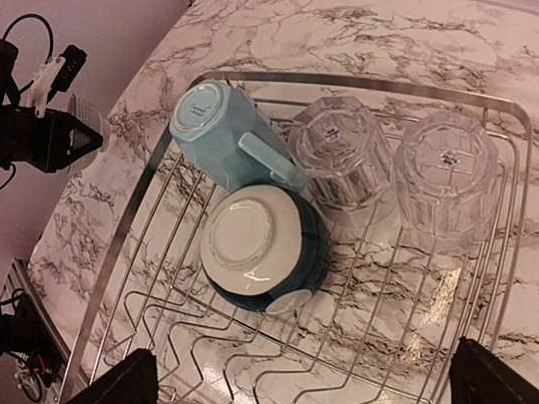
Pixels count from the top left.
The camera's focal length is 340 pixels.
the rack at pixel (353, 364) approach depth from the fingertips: 5 inches
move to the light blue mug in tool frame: 2 inches to the left, then 1 inch up, then 8 inches forward
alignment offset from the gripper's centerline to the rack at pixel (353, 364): 2 inches to the right and 6 inches down
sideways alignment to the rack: 2 inches to the right
